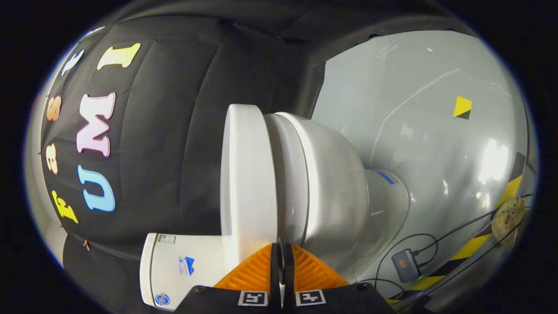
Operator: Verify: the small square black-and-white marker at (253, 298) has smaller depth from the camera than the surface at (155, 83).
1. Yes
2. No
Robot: 1
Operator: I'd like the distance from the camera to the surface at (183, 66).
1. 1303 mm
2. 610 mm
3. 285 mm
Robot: 2
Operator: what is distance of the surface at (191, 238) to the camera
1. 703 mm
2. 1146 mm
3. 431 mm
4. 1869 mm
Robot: 3
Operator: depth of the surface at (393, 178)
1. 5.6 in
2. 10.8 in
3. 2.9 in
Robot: 2
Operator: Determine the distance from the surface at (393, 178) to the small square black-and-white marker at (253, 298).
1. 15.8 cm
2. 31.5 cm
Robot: 2
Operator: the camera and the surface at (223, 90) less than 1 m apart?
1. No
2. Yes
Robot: 2
